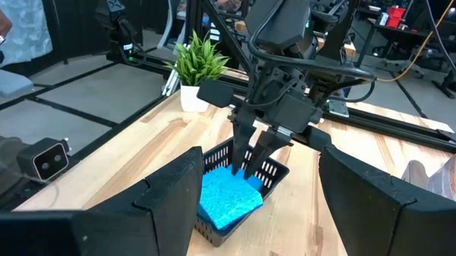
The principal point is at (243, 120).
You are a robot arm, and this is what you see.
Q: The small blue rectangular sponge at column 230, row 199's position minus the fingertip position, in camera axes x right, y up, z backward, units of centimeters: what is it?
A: (-2.4, -8.2, -19.4)
